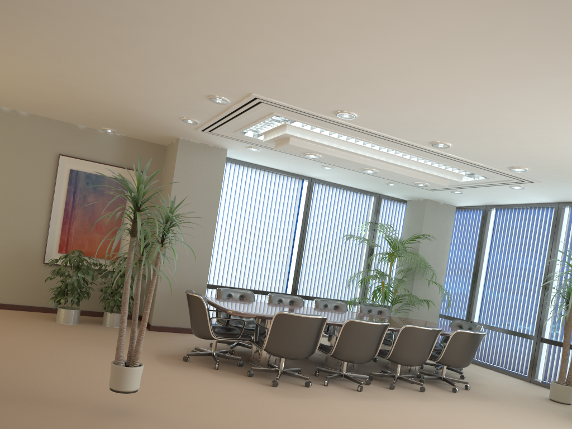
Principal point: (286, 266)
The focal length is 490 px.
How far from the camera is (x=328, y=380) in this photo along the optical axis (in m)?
5.90

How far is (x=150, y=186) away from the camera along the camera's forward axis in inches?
331

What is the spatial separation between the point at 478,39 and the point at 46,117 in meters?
6.71

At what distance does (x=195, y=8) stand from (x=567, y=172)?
5062 millimetres

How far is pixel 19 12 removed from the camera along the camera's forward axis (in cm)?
390

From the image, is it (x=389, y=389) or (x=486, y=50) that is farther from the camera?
(x=389, y=389)

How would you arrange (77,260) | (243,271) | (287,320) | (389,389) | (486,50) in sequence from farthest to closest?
(243,271) > (77,260) > (389,389) > (287,320) > (486,50)

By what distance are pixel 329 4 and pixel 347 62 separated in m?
0.85

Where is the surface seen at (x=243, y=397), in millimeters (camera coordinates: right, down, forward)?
(-418, 1299, 4883)

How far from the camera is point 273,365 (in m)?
6.03

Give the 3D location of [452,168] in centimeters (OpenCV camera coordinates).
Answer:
(240, -142, 710)

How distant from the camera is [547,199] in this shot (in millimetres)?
8100

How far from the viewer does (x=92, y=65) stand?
4.91 meters

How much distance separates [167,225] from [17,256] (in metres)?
4.97

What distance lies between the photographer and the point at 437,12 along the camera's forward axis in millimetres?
2983

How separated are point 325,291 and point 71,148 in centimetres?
523

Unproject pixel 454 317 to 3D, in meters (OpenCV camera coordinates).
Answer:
(3.40, 1.02, 9.91)

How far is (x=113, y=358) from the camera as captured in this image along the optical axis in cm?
565

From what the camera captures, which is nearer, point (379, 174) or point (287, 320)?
point (287, 320)

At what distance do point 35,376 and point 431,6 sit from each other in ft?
14.5

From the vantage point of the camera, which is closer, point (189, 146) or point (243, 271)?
point (189, 146)

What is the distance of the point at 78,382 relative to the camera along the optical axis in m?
4.56

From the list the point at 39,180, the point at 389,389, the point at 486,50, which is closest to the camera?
the point at 486,50
